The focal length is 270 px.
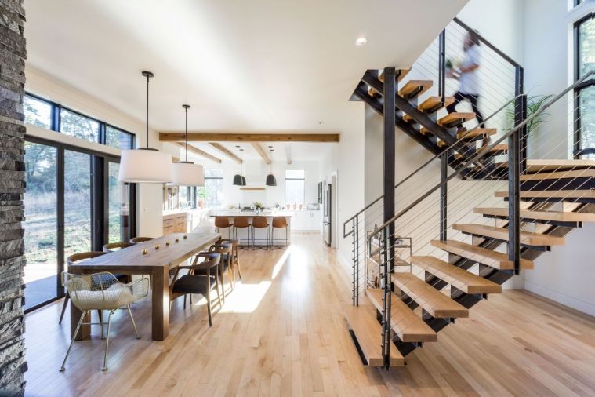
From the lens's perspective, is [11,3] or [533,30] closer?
[11,3]

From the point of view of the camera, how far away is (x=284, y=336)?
2742 mm

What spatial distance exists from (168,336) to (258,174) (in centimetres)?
841

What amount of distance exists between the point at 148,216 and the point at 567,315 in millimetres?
6970

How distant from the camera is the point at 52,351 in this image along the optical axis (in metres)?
2.45

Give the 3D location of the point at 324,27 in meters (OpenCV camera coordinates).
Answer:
(0.23, -1.45, 2.27)

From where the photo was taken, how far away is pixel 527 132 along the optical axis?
12.2ft

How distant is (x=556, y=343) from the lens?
2619 millimetres

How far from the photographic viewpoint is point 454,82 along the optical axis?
13.6 feet

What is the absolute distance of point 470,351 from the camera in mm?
2490

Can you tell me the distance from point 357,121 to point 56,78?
4.27 meters

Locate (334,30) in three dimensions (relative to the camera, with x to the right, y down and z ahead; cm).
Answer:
(32, -145, 231)

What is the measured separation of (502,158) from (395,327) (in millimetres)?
3533

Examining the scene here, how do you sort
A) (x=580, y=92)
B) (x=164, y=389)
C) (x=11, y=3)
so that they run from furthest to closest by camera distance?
(x=580, y=92), (x=164, y=389), (x=11, y=3)

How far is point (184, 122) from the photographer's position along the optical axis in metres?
5.35

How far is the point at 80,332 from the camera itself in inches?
105

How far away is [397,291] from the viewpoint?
2.93m

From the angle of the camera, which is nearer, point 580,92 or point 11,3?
point 11,3

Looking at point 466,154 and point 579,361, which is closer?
point 579,361

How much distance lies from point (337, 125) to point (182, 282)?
4.02 metres

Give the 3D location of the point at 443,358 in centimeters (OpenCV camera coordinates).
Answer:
(129, 142, 238)

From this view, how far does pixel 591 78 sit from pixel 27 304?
7.47 m

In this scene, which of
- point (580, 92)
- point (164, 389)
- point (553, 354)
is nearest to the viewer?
point (164, 389)
